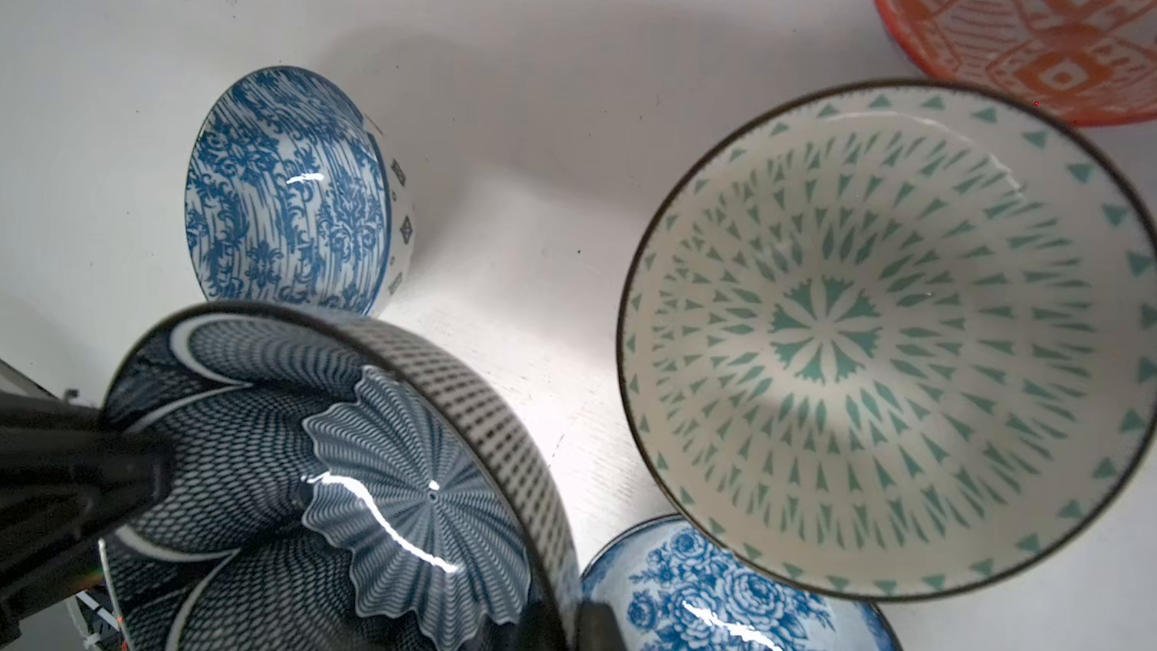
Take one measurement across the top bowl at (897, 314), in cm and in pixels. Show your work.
Real size ≈ 11.2 cm
Edges: (896, 82), (896, 598)
Size in pixels = 598 - 82 = 516 px
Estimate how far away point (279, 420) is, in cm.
12.9
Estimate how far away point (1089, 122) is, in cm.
13.0
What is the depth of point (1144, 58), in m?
0.150
